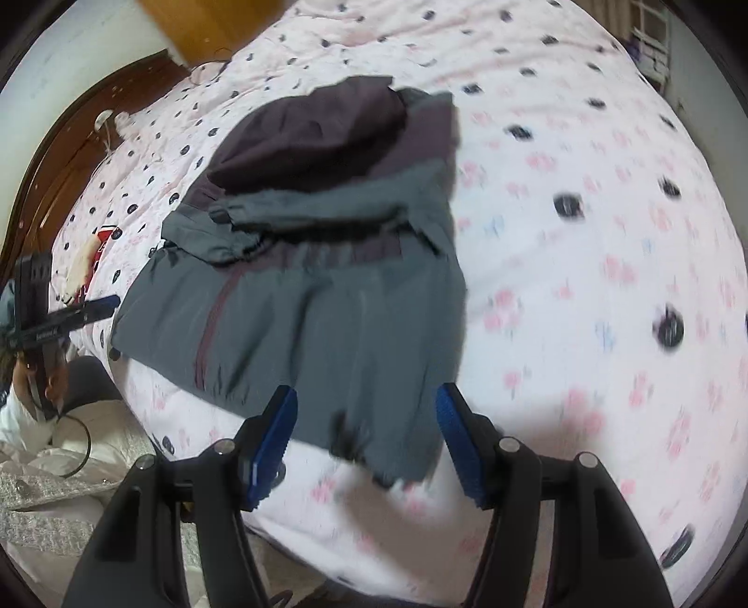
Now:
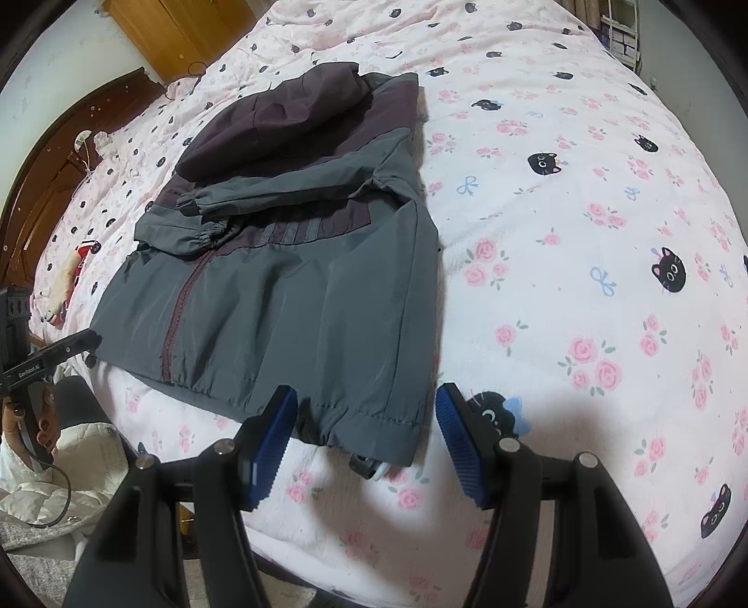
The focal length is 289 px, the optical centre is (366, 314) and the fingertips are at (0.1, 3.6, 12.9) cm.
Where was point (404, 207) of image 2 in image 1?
[435, 255]
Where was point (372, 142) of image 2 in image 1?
[407, 172]
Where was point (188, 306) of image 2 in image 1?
[222, 319]
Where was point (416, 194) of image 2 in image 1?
[447, 237]
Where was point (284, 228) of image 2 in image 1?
[317, 249]
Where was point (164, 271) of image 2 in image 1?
[194, 275]
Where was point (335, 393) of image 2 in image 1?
[365, 421]
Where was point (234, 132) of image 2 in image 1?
[269, 149]
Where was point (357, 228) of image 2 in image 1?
[389, 261]
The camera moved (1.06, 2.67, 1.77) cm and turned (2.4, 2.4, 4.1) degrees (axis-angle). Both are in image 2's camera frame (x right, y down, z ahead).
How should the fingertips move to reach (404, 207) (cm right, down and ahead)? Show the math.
Same point in image 1: (435, 255)
Lens distortion: small
Corrected for the turn = (435, 255) rotated by (-2.4, -2.4, -4.1) degrees = (418, 264)
Disparity in y = 264 - 207 = 57 px
Pixels from centre = 264 - 314 = -50 px
Depth = (focal length * move down - pixels from centre * move ahead) / disparity = (289 * 2.67 - (-50) * 1.77) / 57 = (771.63 - (-88.5)) / 57 = 860.13 / 57 = 15.1 cm
Right of the camera ≈ 2.1 cm
Down from the camera ≈ -5.9 cm
Offset = (right, down, depth) - fingertips = (2.1, -5.9, 15.1) - (0.1, 3.6, 12.9) = (2.0, -9.5, 2.2) cm
Between the fingers? no
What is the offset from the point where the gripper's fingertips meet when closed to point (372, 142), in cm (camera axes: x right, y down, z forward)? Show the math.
Same point in image 1: (407, 172)
Lens distortion: too large to triangulate
Depth ≈ 18.7 cm
Right of the camera ≈ 0.5 cm
Down from the camera ≈ -12.8 cm
Offset = (right, down, depth) - fingertips = (0.5, -12.8, 18.7) - (0.1, 3.6, 12.9) = (0.4, -16.4, 5.8) cm
Between the fingers? no
